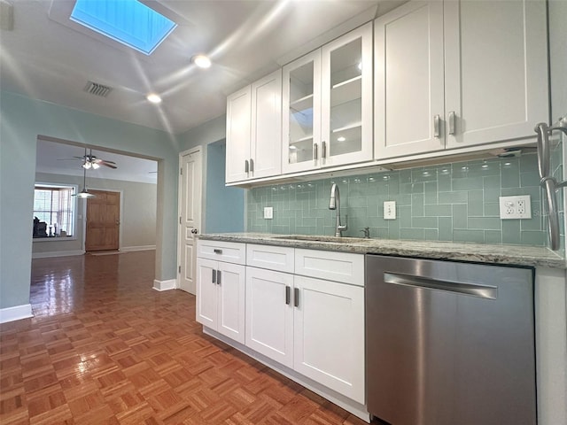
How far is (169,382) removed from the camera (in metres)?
1.58

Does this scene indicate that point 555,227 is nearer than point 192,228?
Yes

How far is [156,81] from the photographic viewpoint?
2404mm

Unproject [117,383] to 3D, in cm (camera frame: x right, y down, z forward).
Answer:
(-104, 107, 155)

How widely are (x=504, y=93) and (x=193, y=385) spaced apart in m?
2.31

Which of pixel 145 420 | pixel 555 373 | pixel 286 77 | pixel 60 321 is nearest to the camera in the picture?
pixel 555 373

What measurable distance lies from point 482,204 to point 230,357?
1.95 meters

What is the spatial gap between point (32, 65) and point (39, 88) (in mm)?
509

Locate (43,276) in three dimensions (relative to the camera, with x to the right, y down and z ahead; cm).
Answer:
(-437, 117, 453)

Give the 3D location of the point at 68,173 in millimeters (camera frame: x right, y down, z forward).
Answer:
(-6263, -1149, 7238)

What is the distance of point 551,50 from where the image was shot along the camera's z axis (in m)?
1.05

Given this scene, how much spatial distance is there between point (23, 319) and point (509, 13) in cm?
451

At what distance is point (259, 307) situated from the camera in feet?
5.60

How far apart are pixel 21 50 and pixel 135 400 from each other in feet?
8.91

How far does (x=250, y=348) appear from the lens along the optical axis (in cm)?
182

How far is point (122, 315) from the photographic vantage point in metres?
2.70

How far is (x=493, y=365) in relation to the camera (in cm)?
91

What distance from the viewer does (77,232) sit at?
7.56 metres

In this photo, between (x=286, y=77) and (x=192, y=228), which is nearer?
(x=286, y=77)

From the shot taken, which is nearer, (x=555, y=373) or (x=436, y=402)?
(x=555, y=373)

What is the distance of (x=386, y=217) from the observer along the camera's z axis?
1729 millimetres

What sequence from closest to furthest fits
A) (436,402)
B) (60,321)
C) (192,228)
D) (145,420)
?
(436,402) < (145,420) < (60,321) < (192,228)

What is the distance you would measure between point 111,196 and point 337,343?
9299mm
